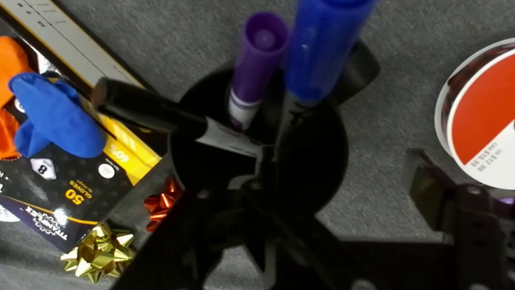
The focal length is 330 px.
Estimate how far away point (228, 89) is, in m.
0.134
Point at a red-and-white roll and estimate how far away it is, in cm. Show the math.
Pixel: (502, 119)
Endpoints: (502, 40), (502, 188)
Span in pixels = 188 - 40 = 148 px
True span ~ 9.8 cm
Depth = focal length * true span / span in pixels = 330 * 9.8 / 148 = 21.9 cm
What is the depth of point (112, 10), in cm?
23.6
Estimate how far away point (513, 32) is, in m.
0.210
